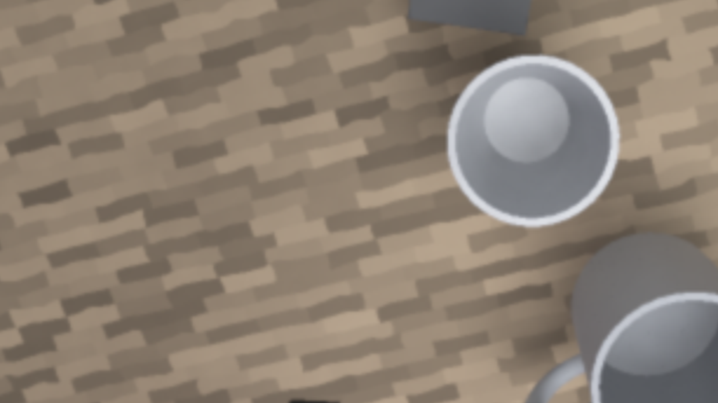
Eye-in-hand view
1. Judge whether the mug at pixel [669, 359] lies more than 60 centimeters away from the camera. Return JSON.
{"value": false}
2. From this vantage point, how far off is the cup at pixel [533, 141]? Measure in centimeters. Roughly is fine. Return JSON.
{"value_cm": 41}
3. how far is the cup at pixel [533, 141] from the mug at pixel [669, 359] in real life
Measure in centimeters. Roughly is fine. Return JSON.
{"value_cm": 14}
4. what depth is the point at [242, 378] at
Measure in centimeters. Roughly is fine. Return JSON.
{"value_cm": 47}
5. From the camera's point of view, is the point at [332, 207] more than 25 centimeters away? Return JSON.
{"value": true}
6. Based on this photo, what's the distance between the point at [573, 401] and the point at [468, 242]? Measure in centimeters. Roughly is fine. Return JSON.
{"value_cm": 10}
7. Now find how far the point at [240, 1] is from the point at [393, 392]. Measure in centimeters. Roughly is fine. Return JSON.
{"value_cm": 22}
8. The point at [240, 1]: more than 21 centimeters from the lens or not? Return JSON.
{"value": true}
